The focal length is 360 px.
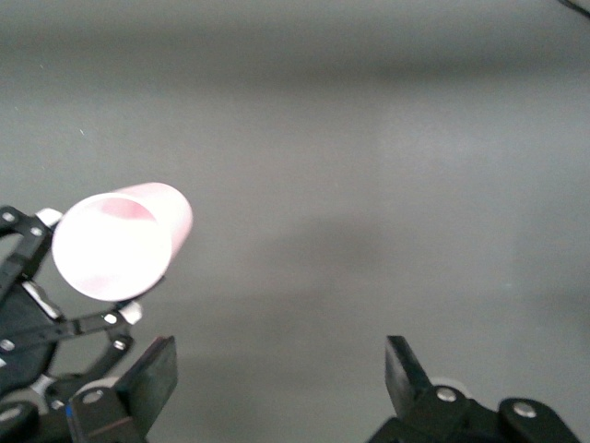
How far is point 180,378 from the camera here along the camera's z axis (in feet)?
1.90

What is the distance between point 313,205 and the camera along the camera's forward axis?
53.9cm

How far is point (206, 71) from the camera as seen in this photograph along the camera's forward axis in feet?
1.70

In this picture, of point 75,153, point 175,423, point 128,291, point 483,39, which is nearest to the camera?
point 128,291

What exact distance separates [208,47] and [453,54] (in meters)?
0.35

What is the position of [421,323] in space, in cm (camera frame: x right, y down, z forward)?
(19.5, 15.8, 55.7)

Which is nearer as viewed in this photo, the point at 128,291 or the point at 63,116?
the point at 128,291

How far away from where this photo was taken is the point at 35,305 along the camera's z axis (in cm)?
23.9

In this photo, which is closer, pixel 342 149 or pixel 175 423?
pixel 342 149

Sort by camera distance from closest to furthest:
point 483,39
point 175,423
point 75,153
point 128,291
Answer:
point 128,291
point 483,39
point 75,153
point 175,423

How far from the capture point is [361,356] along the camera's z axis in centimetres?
56.7

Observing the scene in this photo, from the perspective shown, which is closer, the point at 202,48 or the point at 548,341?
the point at 202,48

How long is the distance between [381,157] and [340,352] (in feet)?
1.02

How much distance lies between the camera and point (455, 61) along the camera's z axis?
0.51m

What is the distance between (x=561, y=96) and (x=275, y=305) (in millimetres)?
523

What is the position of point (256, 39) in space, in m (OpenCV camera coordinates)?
(-0.059, -0.265, 0.512)

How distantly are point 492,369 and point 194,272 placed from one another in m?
0.50

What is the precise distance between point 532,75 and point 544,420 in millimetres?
563

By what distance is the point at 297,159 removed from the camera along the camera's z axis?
0.53 metres

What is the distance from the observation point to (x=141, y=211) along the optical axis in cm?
28.6

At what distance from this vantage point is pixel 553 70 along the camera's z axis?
0.51 meters

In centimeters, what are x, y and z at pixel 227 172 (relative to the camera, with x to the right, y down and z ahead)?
(-10.6, -7.6, 53.6)

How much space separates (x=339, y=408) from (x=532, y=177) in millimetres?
466
